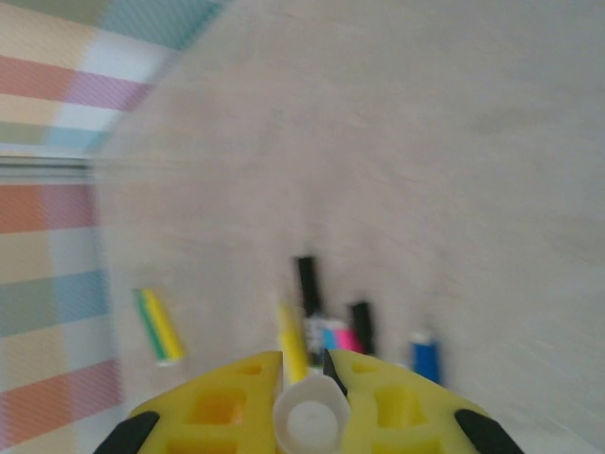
[INFO] viewer distance to the white pen cap @ 310,419 (cm): 6.2
[INFO] point-to-point distance the white pen cap @ 310,419–the surface at 146,12 (cm): 41.2
[INFO] distance the surface at 301,12 to the surface at 385,66 (cm): 9.2
[INFO] the surface at 604,143 distance from the surface at 237,391 (cm): 17.7
[INFO] depth of the surface at 385,66 (cm): 22.9
[INFO] the surface at 96,258 depth (from camera) (cm): 73.2
